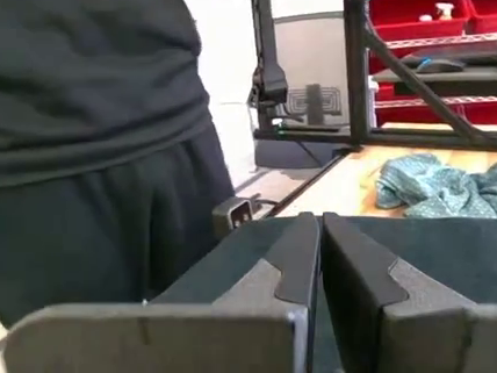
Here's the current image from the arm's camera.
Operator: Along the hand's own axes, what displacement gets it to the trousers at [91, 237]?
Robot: 20.2 cm left; 14.0 cm down; 22.2 cm forward
